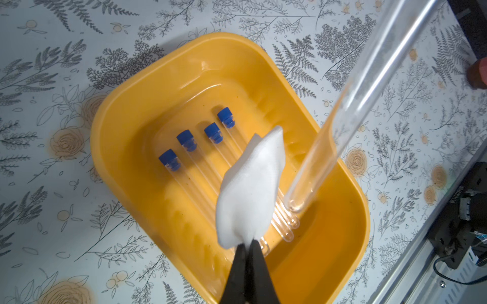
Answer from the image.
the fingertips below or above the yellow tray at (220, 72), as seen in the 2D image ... below
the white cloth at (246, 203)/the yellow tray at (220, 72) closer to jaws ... white cloth
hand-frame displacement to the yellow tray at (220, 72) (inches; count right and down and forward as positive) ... (-1.1, -3.0, 5.7)
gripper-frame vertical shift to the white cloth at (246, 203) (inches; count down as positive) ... -1.0
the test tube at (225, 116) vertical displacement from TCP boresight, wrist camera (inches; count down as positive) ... -1.3
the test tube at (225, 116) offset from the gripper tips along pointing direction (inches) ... 5.0
